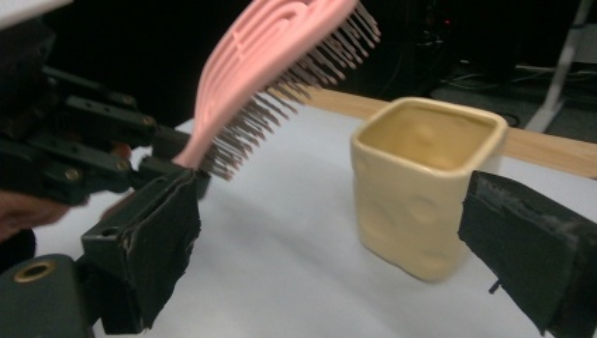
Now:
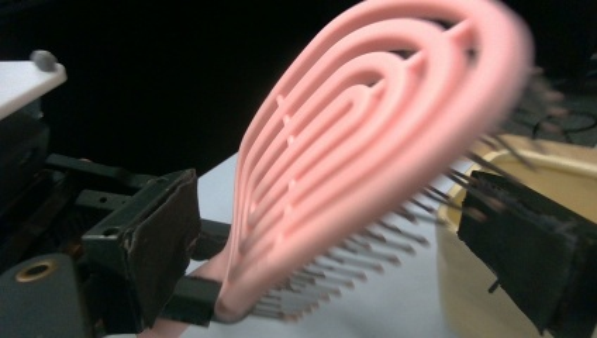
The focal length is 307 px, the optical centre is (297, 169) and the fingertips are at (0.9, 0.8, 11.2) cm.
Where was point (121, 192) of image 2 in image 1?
[102, 101]
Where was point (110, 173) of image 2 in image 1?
[93, 86]
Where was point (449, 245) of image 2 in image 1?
[358, 162]
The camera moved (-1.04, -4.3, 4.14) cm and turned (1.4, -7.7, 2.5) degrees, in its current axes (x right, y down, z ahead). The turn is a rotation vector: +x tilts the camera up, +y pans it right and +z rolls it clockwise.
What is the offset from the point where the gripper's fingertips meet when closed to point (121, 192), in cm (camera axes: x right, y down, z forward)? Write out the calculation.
Match in image 1: (102, 101)
Lens distortion: small
Without the rotation = (102, 101) rotated by (-1.4, 7.7, -2.5) degrees = (154, 120)
Shift in y = 120 - 192 = -72 px
Pixels from centre = 120 - 169 = -49 px
Depth = (focal length * move down - pixels from centre * move ahead) / shift = (307 * (-4.3) - (-49) * 4.14) / (-72) = (-1320.1 - (-202.86)) / (-72) = -1117.24 / (-72) = 15.5 cm
Right of the camera = (x - centre x) * depth / focal length = (121 - 297) * 15.5 / 307 = -8.9 cm
Down from the camera = (y - centre y) * depth / focal length = (192 - 169) * 15.5 / 307 = 1.2 cm
From the fingertips = (right, down, depth) - fingertips = (-8.9, 1.2, 15.5) - (0.9, 0.8, 11.2) = (-9.8, 0.4, 4.3) cm
Between the fingers? no
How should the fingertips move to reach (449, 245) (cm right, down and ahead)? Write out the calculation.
Match in image 1: (358, 162)
Lens distortion: small
Without the rotation = (358, 162) rotated by (-1.4, 7.7, -2.5) degrees = (402, 166)
Shift in y = 166 - 245 = -79 px
Pixels from centre = 166 - 169 = -3 px
Depth = (focal length * move down - pixels from centre * move ahead) / shift = (307 * (-4.3) - (-3) * 4.14) / (-79) = (-1320.1 - (-12.42)) / (-79) = -1307.68 / (-79) = 16.6 cm
Right of the camera = (x - centre x) * depth / focal length = (449 - 297) * 16.6 / 307 = 8.2 cm
Down from the camera = (y - centre y) * depth / focal length = (245 - 169) * 16.6 / 307 = 4.1 cm
From the fingertips = (right, down, depth) - fingertips = (8.2, 4.1, 16.6) - (0.9, 0.8, 11.2) = (7.3, 3.3, 5.4) cm
Between the fingers? no
